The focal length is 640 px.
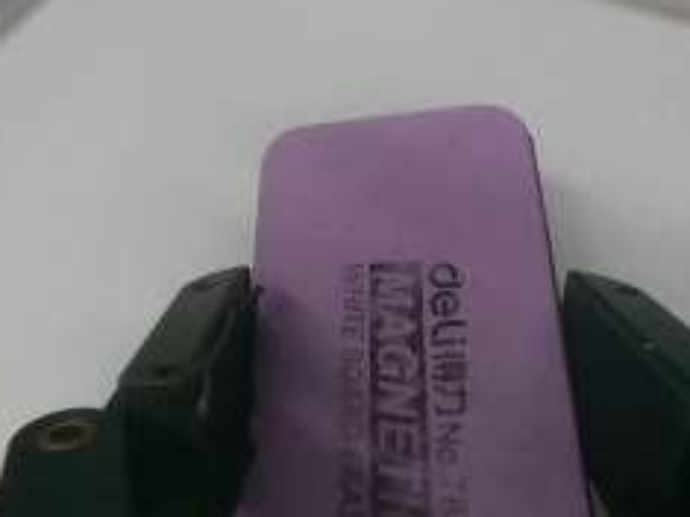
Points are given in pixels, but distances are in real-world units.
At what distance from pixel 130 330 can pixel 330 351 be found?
0.072 metres

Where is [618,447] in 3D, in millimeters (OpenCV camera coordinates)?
(34, 23, 77)

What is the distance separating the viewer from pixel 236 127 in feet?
0.554

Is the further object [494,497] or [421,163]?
[421,163]

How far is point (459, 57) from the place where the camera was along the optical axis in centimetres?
16.8

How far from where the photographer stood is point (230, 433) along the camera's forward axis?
3.08 inches

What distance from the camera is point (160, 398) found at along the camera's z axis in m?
0.068

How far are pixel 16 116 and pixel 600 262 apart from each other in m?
0.163

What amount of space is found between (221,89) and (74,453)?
132 mm

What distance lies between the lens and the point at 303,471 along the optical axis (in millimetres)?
82

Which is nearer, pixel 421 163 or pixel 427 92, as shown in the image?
pixel 421 163

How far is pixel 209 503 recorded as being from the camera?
7.3 centimetres

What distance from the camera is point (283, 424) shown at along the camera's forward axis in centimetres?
8.5

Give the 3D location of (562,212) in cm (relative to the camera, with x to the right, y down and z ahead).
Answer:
(4.8, -1.0, 14.1)

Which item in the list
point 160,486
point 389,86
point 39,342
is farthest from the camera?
point 389,86

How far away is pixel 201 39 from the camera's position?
0.188m

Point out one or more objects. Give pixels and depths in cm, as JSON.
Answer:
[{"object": "purple whiteboard eraser", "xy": [412, 377], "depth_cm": 8.4}]

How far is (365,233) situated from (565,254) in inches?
2.34
